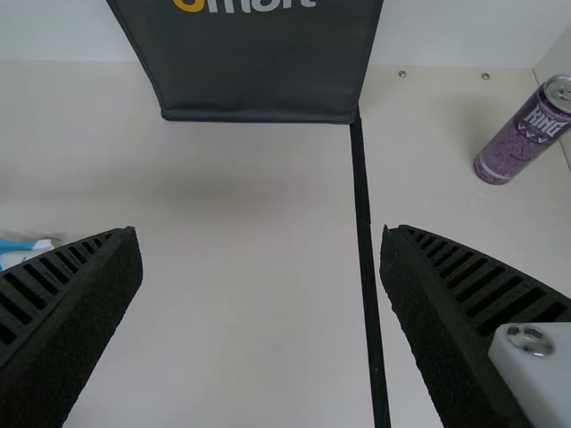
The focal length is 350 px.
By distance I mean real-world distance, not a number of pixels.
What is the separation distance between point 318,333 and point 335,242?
0.381 ft

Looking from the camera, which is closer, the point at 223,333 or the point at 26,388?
the point at 26,388

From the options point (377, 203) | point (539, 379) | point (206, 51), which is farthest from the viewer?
point (377, 203)

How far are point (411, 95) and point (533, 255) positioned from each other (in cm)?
29.7

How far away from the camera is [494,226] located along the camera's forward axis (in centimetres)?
47.5

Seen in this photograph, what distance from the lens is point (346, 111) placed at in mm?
527

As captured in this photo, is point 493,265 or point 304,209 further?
point 304,209

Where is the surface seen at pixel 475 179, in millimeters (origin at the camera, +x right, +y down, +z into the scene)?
(275, -49, 505)

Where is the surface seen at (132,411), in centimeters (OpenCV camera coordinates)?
(-16.7, 21.6, 37.8)

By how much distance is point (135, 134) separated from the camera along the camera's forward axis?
1.736 feet

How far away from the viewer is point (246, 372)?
0.40 meters

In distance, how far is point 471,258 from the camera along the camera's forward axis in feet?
0.29

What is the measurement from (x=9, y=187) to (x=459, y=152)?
0.65 m

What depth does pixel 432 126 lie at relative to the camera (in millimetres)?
544

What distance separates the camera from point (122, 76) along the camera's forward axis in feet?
1.89

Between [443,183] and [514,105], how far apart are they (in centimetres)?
20.6

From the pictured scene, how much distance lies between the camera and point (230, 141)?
20.67 inches

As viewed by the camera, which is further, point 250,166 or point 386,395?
point 250,166

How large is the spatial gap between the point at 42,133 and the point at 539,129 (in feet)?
2.21

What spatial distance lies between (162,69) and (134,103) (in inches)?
4.93

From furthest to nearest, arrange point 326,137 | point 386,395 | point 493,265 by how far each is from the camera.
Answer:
point 326,137
point 386,395
point 493,265

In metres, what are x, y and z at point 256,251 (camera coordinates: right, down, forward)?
(-0.039, 0.048, 0.455)

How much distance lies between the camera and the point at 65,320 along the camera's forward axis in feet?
0.24
